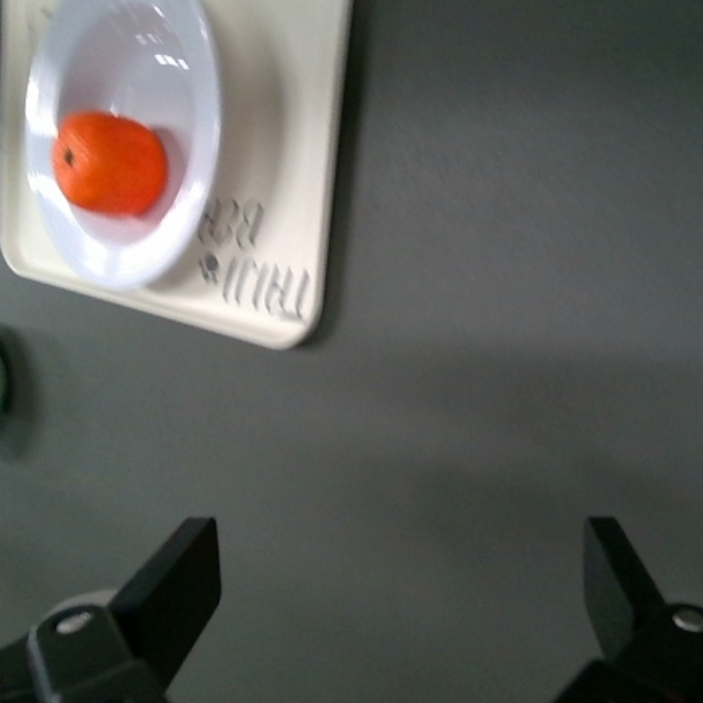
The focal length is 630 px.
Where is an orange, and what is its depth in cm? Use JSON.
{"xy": [108, 158], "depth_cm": 40.2}
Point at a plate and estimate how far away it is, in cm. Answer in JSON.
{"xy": [126, 45], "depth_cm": 45.6}
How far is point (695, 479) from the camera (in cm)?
27.0
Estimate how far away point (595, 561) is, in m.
0.137
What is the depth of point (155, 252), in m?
0.430
